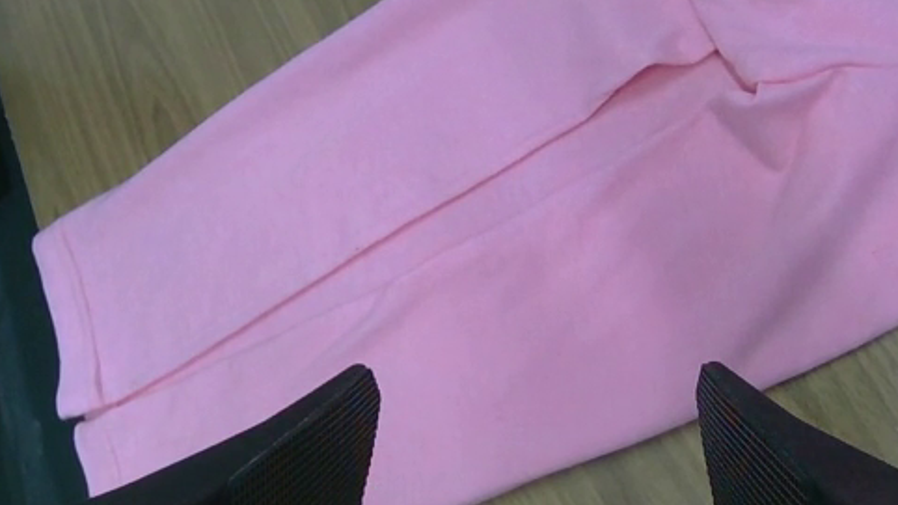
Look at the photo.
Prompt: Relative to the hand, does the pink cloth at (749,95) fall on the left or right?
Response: right

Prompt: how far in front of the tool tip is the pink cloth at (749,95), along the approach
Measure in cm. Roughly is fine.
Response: 14

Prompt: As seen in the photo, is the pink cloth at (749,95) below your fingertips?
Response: no

